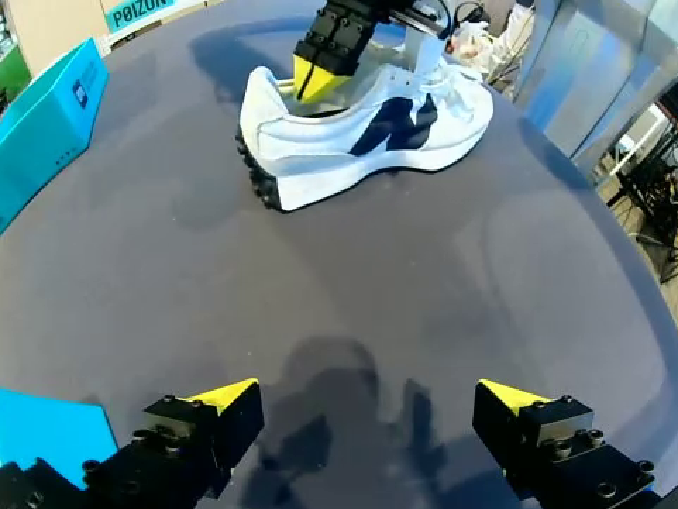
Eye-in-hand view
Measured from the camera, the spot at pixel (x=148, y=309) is 230mm away.
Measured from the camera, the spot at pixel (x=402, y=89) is 213mm away.
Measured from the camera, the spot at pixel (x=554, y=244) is 260mm away.
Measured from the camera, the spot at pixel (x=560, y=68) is 457mm away.
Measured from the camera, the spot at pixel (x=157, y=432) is 60mm away.
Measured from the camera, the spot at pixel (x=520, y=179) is 298mm away.
